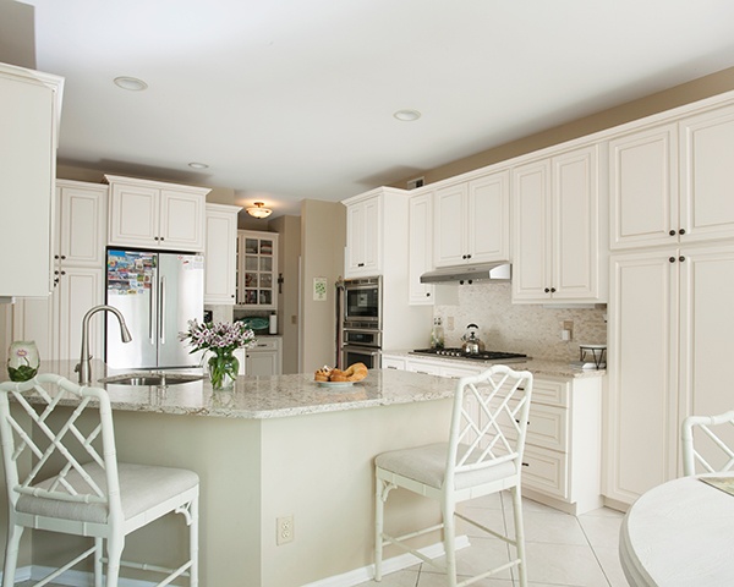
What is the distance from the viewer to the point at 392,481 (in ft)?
7.25

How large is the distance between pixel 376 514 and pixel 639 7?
2.63 m

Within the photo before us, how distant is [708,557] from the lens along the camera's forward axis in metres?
1.01

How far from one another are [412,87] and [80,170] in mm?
3704

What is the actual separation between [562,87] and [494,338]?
210 centimetres

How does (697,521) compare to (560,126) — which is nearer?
(697,521)

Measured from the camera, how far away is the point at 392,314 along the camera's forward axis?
4.95 m

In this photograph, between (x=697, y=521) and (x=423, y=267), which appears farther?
(x=423, y=267)

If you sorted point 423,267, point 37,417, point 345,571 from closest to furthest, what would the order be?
point 37,417 → point 345,571 → point 423,267

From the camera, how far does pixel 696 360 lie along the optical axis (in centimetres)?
278

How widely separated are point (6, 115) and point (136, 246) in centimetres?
259

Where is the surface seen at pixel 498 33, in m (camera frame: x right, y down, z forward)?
(0.67, -1.33, 2.63)

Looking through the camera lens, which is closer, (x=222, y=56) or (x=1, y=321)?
(x=222, y=56)

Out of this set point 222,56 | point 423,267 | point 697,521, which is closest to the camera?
point 697,521

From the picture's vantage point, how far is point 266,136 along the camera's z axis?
166 inches

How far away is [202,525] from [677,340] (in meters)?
2.61

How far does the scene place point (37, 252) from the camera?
231 cm

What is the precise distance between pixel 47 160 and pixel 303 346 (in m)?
4.25

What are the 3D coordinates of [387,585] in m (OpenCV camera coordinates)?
(0.09, 1.31, 2.30)

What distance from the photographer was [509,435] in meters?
3.58

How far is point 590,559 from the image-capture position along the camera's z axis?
259 centimetres

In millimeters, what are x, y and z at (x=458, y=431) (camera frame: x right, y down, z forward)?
(343, 517, 1930)

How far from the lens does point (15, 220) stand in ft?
7.44
